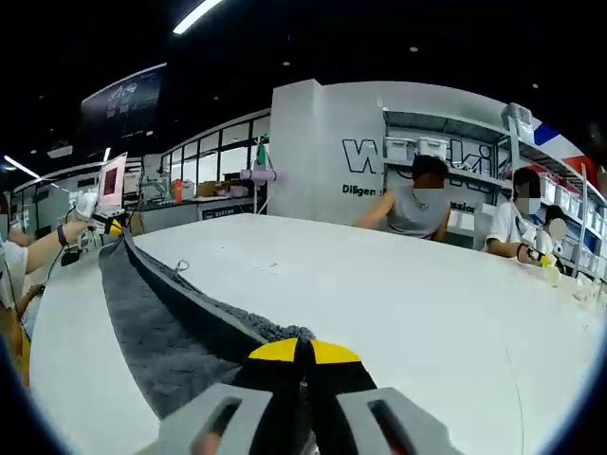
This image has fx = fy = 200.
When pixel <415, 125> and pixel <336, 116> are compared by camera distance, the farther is pixel <336, 116>.
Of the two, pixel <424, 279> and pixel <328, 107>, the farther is pixel <328, 107>.
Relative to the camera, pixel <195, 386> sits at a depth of 0.13 m.
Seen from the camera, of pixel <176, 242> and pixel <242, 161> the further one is pixel <242, 161>.
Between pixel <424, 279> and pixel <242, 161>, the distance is 4.57 m.
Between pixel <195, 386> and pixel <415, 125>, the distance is 2.87 m.
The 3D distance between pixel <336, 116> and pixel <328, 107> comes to 0.21 m.
